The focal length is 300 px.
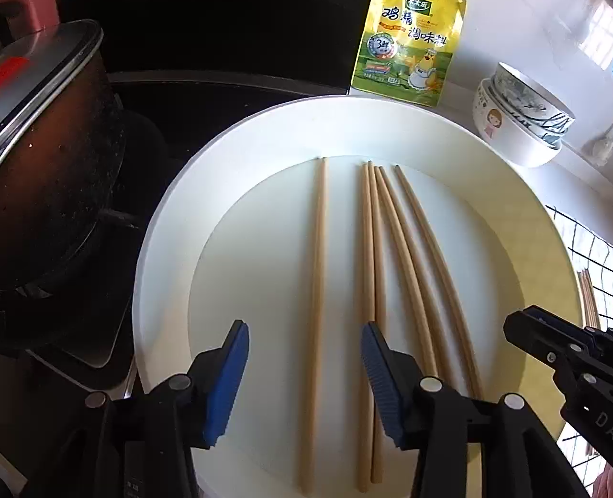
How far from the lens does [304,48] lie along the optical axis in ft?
0.916

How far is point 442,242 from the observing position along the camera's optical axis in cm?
21.6

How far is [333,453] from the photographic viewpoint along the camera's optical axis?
5.50 inches

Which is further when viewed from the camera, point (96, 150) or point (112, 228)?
point (112, 228)

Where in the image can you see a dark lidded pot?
[19, 163]

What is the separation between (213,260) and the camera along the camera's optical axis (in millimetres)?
186

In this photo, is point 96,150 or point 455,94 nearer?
point 96,150

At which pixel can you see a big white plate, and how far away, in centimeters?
(172, 220), 14.4 centimeters

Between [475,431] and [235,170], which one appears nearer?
[475,431]

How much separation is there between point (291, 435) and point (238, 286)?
0.319ft

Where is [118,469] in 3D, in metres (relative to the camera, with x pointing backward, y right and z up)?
(-0.045, -0.047, -0.054)

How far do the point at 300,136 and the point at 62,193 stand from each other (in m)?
0.167

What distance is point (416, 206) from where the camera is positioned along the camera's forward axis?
0.737 feet

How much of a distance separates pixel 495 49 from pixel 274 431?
1.591 feet

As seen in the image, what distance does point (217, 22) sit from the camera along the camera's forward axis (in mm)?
254

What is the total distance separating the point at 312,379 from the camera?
159 mm

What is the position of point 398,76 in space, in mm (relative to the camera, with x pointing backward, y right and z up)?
(-320, 120, 224)

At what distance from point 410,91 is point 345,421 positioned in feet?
1.246

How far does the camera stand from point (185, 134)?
0.901ft
